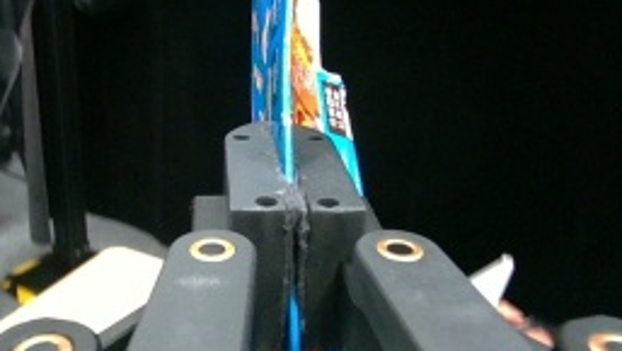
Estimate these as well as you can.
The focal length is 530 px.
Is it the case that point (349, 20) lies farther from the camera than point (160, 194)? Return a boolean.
false
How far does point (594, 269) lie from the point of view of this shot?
approx. 109.1 cm
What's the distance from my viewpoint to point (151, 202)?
approx. 156.5 cm
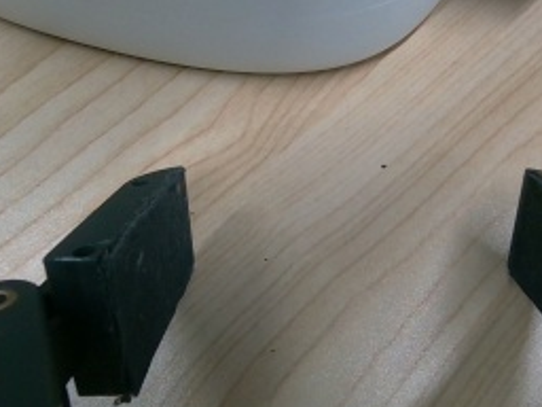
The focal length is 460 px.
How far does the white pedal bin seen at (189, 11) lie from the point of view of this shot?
approx. 11.2 cm
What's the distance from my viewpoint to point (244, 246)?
approx. 10.7 cm
